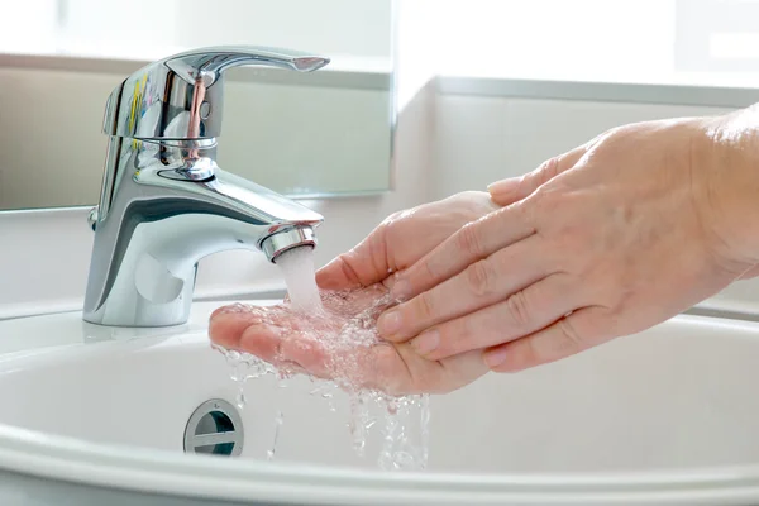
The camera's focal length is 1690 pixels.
Measured from the camera, the faucet handle is 786 mm away.
From where the picture was taken, the spot at (478, 281) is about 771 mm away.
The estimated depth of the drain cover from the camera is 847 mm.
From the viewpoint of this photo, the spot at (619, 211) is 743 mm away.
Of the spot at (428, 281) and the spot at (698, 36), the one sitting further away is the spot at (698, 36).
A straight line from the drain cover @ (214, 429) to the faucet handle @ (189, 91) would be 175 mm long.
The distance separating the spot at (619, 211) and the spot at (698, 36) is roughly 318 mm.
